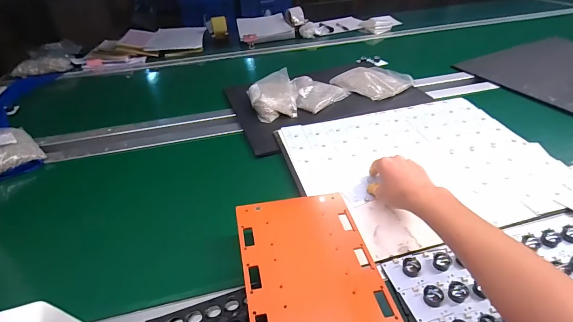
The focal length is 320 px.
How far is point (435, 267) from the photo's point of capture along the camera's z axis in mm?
430

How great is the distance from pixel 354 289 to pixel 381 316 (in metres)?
0.040

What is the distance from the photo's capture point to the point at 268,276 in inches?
14.80

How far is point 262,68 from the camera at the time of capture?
50.45 inches

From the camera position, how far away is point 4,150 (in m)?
0.654

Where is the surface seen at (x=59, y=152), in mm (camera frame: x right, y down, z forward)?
(-501, -19, 699)

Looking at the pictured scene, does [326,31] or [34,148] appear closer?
[34,148]

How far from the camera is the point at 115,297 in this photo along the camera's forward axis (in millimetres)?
934

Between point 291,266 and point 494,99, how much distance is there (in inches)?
31.48

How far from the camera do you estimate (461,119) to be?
2.346 ft

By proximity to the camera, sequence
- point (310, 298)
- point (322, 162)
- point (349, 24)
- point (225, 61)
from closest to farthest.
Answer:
point (310, 298)
point (322, 162)
point (225, 61)
point (349, 24)

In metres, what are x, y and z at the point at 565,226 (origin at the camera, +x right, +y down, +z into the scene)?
(0.404, 0.095, 0.459)

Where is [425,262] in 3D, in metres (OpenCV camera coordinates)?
(0.192, 0.141, 0.438)

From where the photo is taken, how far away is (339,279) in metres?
0.375

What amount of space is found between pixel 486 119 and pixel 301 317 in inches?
24.51

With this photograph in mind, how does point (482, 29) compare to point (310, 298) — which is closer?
point (310, 298)

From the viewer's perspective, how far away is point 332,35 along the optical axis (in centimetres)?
131.8

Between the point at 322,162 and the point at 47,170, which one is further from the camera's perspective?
the point at 47,170

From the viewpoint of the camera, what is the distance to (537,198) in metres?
0.524

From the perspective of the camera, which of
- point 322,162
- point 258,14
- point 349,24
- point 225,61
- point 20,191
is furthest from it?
point 258,14

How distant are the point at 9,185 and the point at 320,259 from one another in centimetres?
68.4

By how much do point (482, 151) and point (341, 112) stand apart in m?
0.307

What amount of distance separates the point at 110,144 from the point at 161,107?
47.1 centimetres
